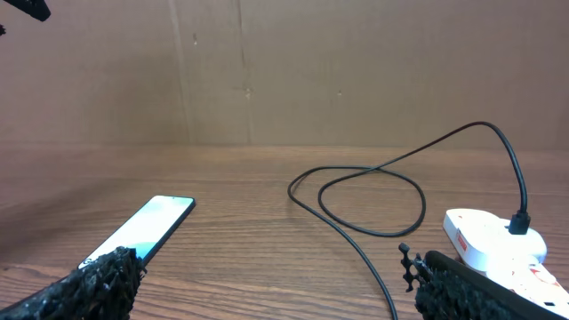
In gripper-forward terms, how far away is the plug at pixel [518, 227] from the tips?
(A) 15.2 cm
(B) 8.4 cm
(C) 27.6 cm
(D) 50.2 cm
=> A
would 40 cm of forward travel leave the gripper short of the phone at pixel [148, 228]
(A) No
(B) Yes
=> A
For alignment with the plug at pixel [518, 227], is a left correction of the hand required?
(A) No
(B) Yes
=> A
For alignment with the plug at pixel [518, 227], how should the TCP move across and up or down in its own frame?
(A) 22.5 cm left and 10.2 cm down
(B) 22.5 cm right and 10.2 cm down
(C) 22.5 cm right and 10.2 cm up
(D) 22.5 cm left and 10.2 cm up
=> B
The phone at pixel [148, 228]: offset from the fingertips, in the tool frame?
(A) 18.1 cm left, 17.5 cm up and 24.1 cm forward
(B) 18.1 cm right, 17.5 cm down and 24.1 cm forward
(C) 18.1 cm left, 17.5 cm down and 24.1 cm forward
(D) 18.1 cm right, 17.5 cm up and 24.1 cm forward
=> C
